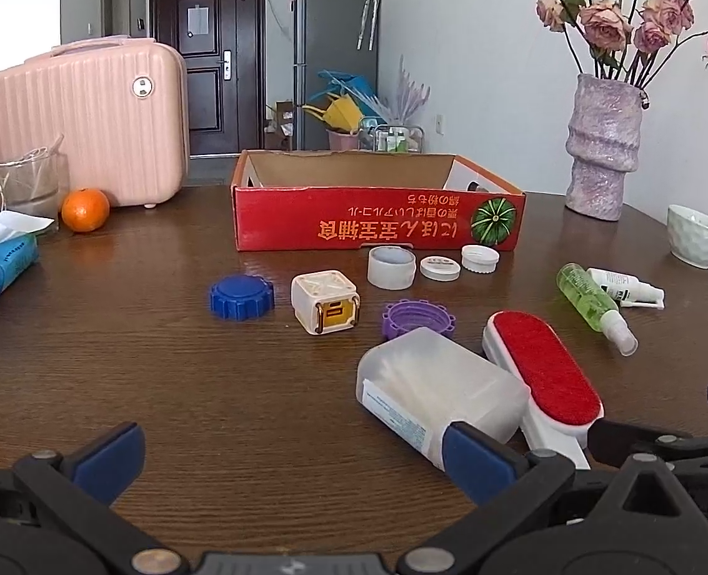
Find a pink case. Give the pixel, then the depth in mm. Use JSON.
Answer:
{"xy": [90, 122], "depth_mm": 526}

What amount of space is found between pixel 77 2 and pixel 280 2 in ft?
7.716

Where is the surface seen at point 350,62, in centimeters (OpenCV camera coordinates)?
(1.4, -153.7, 294.0)

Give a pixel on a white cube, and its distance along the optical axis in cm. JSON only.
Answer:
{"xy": [326, 301], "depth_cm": 34.0}

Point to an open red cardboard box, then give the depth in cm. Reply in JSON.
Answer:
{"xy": [378, 223], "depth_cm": 49.6}

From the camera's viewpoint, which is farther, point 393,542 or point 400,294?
point 400,294

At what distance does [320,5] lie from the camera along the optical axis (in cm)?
271.9

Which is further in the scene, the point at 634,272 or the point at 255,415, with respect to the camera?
the point at 634,272

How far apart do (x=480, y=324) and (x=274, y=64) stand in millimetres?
4687

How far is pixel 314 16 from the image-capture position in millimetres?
2748

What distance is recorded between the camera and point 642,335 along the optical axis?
0.382m

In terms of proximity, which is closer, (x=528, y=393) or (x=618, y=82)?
(x=528, y=393)

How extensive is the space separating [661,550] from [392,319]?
293 millimetres

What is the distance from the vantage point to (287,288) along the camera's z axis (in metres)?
0.418

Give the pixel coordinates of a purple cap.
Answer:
(417, 318)

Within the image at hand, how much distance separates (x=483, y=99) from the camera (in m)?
1.588

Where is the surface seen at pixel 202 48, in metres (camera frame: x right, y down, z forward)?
(-1.465, -2.460, 4.136)

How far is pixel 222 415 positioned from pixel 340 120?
2.665m

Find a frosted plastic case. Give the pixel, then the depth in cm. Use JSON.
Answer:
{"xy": [437, 387], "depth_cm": 24.3}

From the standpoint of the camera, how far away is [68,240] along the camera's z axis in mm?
506

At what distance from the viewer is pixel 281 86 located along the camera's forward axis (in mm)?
4473

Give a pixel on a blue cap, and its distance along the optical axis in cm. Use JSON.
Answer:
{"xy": [241, 297], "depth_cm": 36.2}

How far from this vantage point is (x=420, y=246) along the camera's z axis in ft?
1.699
